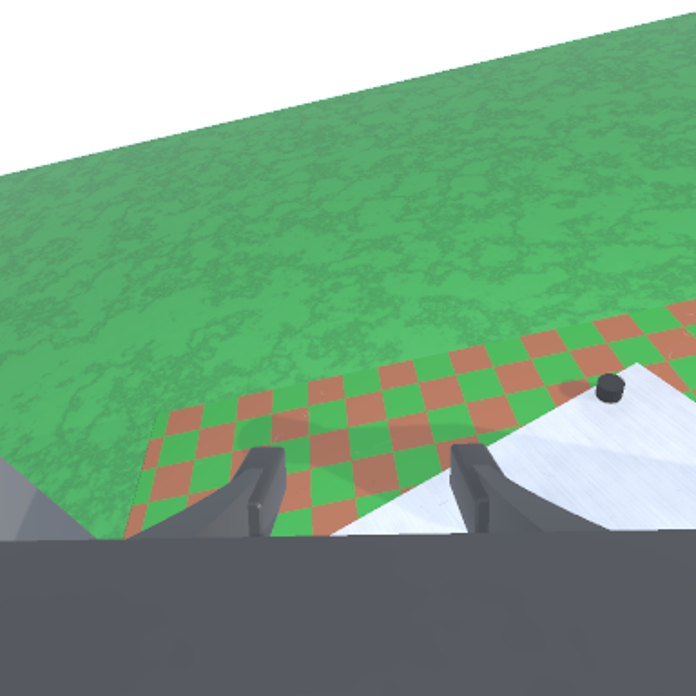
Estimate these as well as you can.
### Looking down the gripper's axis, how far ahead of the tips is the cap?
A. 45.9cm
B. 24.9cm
B. 24.9cm

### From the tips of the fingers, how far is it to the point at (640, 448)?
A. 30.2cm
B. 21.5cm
A. 30.2cm

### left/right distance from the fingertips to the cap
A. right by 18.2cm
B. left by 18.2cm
A. right by 18.2cm

